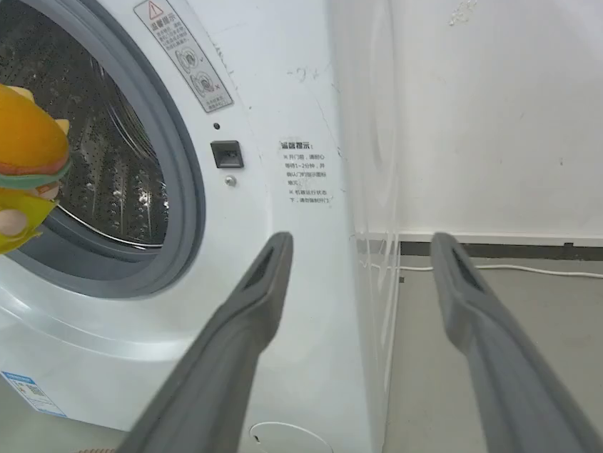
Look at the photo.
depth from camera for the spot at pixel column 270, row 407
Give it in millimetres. 430 millimetres.
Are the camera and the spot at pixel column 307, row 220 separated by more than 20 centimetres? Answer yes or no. yes
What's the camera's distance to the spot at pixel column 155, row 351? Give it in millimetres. It's roughly 448 millimetres from the lens.
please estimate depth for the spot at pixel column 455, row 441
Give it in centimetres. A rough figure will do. 50 centimetres.
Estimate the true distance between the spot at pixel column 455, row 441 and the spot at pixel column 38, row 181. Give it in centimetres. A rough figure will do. Estimated: 60 centimetres.
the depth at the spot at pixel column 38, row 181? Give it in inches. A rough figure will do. 11 inches.
